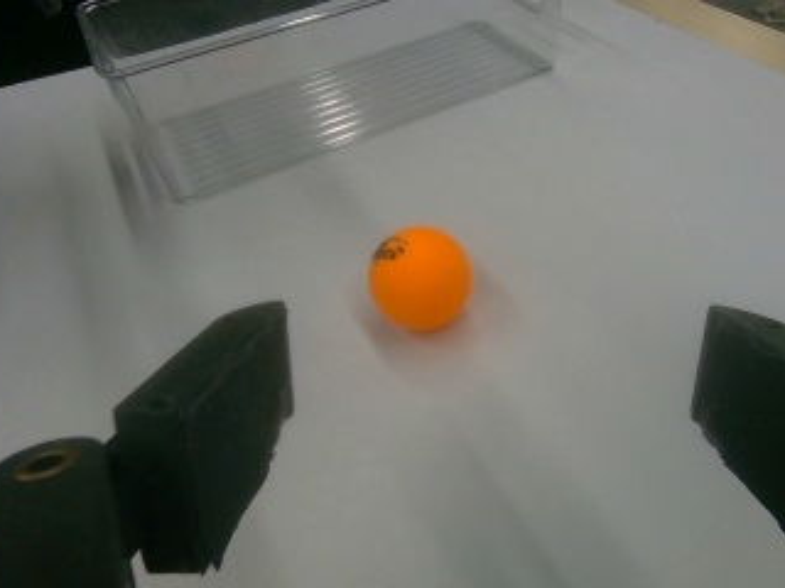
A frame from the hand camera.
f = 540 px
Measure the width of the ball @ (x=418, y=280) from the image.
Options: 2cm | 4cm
4cm
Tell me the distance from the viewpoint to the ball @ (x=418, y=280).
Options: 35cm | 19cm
19cm
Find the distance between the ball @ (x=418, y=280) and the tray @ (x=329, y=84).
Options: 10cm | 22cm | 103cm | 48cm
22cm
